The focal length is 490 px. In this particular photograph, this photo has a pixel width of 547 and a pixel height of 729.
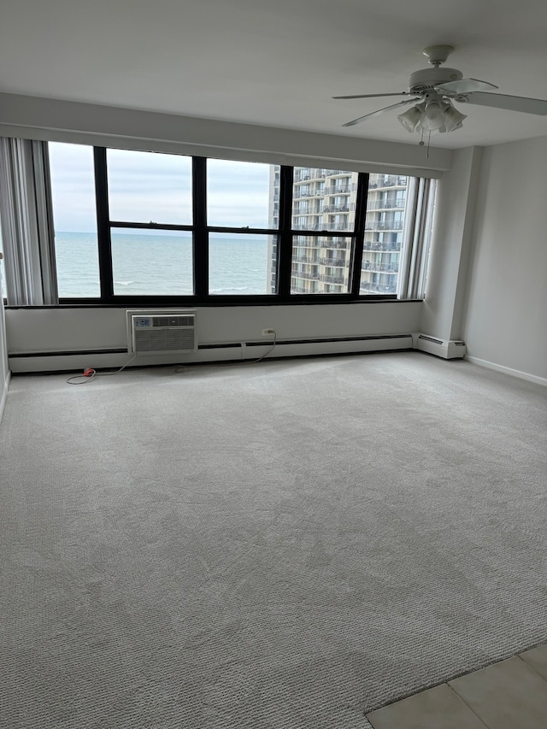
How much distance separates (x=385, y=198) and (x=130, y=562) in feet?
17.6

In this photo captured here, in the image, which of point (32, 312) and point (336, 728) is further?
point (32, 312)

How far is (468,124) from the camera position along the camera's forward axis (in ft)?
14.9

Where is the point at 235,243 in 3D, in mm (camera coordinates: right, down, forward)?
(-430, -1373, 5559)

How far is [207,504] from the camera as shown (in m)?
2.64

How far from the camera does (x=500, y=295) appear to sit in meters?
5.60

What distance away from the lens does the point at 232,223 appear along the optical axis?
549cm

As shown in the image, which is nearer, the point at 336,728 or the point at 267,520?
the point at 336,728

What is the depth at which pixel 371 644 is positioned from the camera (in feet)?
5.80

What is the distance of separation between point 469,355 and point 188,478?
436 cm

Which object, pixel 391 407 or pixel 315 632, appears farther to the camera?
pixel 391 407

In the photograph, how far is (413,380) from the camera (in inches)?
201

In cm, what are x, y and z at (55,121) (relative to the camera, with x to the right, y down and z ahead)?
(-191, -212, 430)

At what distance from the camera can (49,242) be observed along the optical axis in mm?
4676

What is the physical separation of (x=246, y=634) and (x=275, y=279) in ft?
14.8

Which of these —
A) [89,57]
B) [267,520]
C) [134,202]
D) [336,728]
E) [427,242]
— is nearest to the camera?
[336,728]

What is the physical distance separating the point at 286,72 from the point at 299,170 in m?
2.32

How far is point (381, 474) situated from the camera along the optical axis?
304 centimetres

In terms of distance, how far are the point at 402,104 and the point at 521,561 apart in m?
2.58

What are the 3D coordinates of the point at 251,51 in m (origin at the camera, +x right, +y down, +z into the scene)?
(-0.13, -1.91, 2.99)

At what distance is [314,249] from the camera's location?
5.95 m

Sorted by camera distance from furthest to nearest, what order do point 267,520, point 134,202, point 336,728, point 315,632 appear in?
point 134,202
point 267,520
point 315,632
point 336,728

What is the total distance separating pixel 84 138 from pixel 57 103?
0.33 metres
